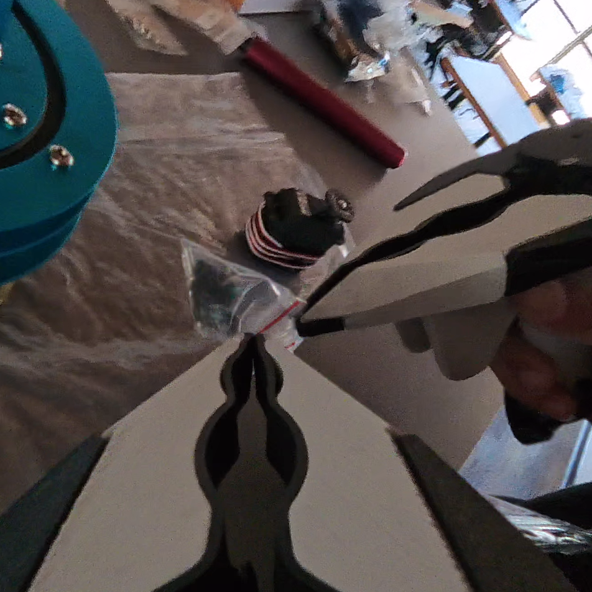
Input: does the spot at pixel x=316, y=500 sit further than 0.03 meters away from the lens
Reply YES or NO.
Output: YES
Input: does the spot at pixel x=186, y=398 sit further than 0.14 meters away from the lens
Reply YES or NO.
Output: NO
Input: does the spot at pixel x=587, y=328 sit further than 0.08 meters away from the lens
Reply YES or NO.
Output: YES
